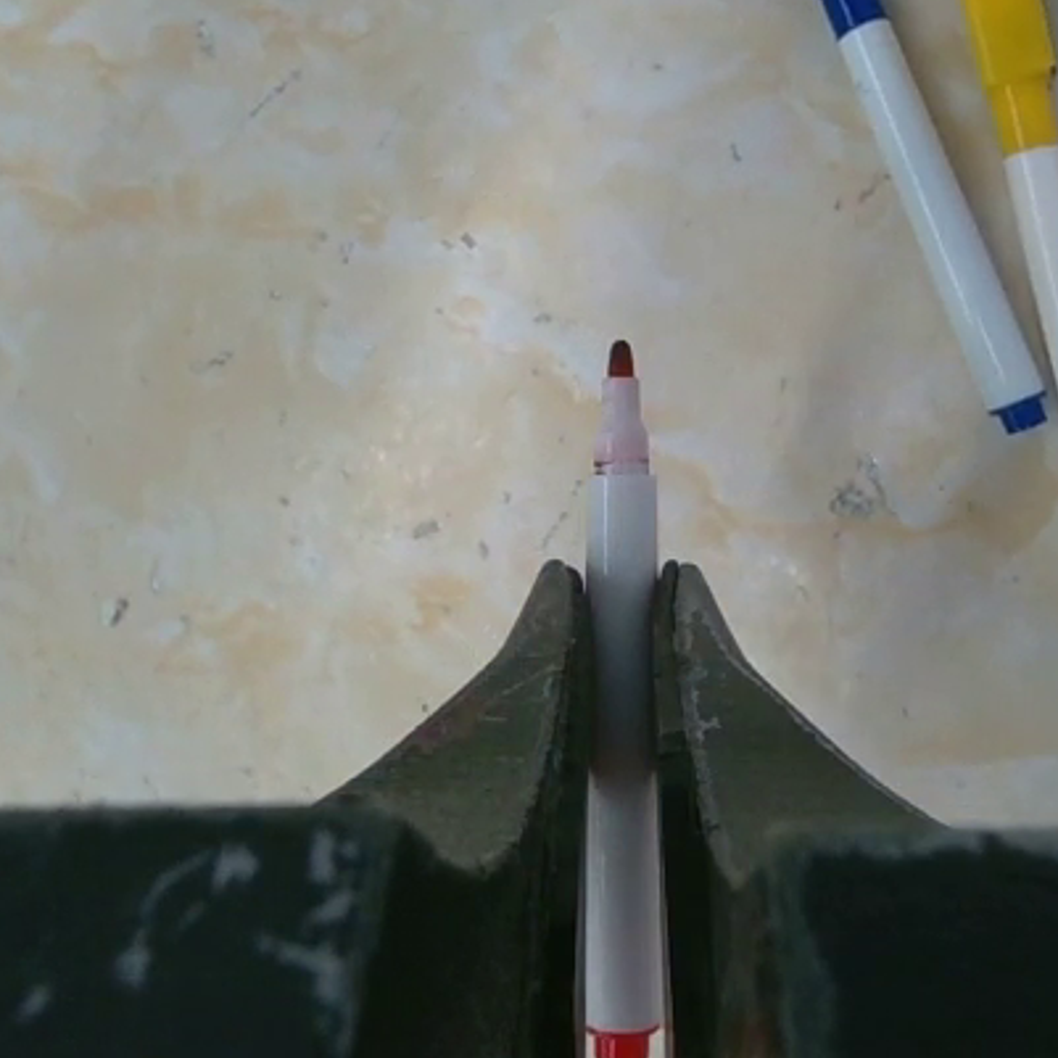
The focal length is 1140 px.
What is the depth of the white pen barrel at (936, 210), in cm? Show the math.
True span ≈ 6.7 cm
Endpoints: (859, 26), (1018, 405)
Span in pixels = √((1018 - 859)² + (405 - 26)²) = 411 px
Distance = focal length × true span / span in pixels = 1140 × 6.7 / 411 = 18.6 cm
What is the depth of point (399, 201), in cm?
22.7
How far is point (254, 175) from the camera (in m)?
0.238
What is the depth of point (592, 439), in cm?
21.7
